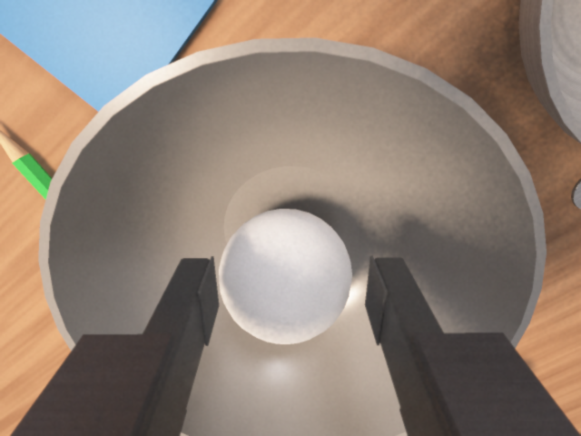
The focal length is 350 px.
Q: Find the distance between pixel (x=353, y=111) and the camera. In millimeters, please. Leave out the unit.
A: 129
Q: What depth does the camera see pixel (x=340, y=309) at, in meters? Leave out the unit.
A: 0.137
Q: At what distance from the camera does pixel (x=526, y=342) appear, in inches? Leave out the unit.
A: 8.3
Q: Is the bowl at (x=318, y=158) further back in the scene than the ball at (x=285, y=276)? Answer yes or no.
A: yes
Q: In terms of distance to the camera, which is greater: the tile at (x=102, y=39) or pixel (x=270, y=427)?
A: pixel (x=270, y=427)
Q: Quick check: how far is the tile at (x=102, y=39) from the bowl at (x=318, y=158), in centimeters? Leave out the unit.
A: 9.9
